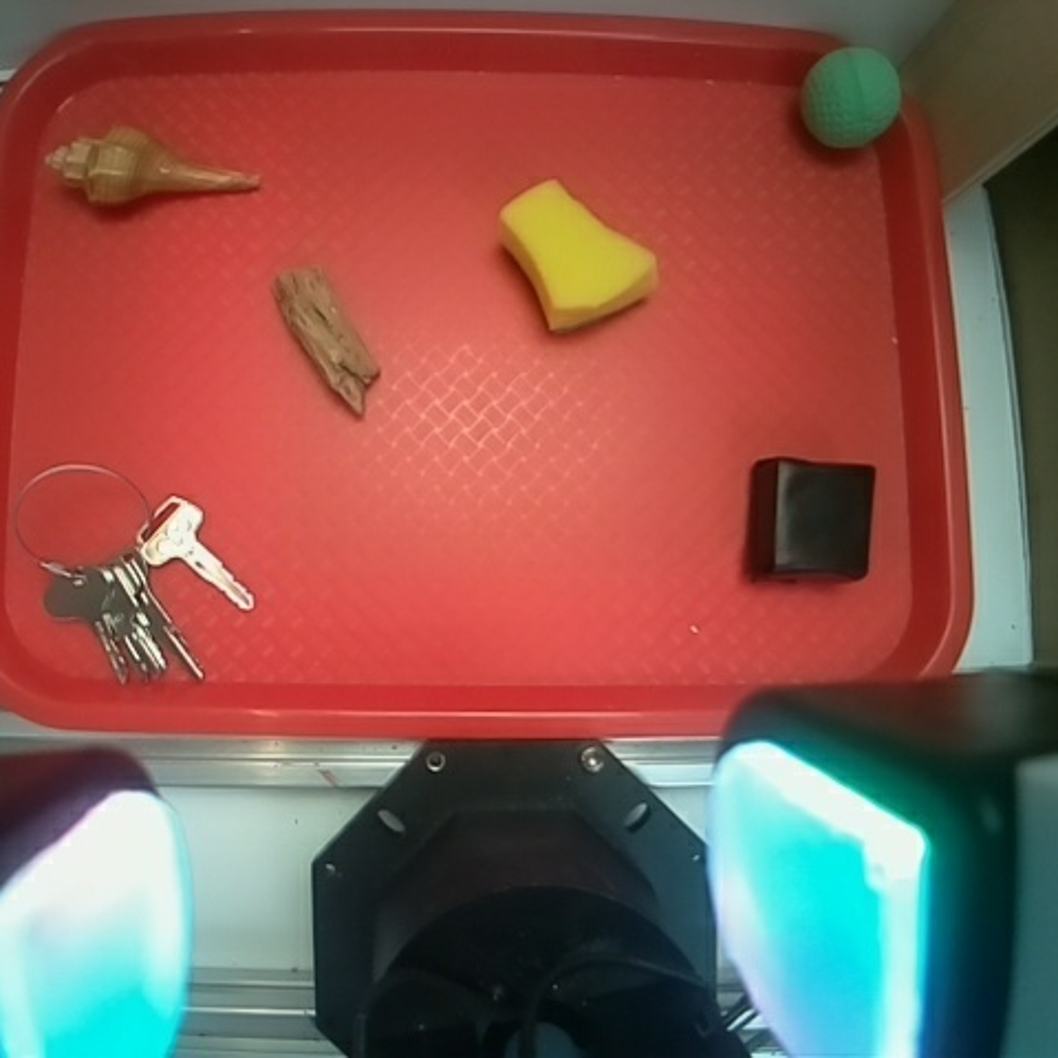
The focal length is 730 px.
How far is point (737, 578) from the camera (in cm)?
29.8
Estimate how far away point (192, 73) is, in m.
0.31
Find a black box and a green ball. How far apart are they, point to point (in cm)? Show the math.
Black box: at (812, 519), depth ≈ 28.2 cm
Green ball: at (849, 93), depth ≈ 28.9 cm
Offset in the image plane ≈ 18.2 cm
Depth offset = 28.9 − 28.2 = 0.7 cm
Straight-line distance = √(offset in the image plane² + depth offset²) = √(18.2² + 0.7²) = 18.2 cm
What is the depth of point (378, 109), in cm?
31.2
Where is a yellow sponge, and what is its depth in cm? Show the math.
Pixel: (578, 254)
Edge pixels: (543, 183), (612, 311)
Size in the image = √((612 − 543)² + (311 − 183)²) = 145 px
Real size ≈ 5.7 cm
Distance from the camera = focal length × real size ÷ size in the image = 730 × 5.7 ÷ 145 = 28.7 cm
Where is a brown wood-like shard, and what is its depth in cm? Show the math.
Pixel: (327, 336)
Edge pixels: (289, 272), (365, 403)
Size in the image = √((365 − 289)² + (403 − 272)²) = 151 px
Real size ≈ 6.2 cm
Distance from the camera = focal length × real size ÷ size in the image = 730 × 6.2 ÷ 151 = 30.0 cm
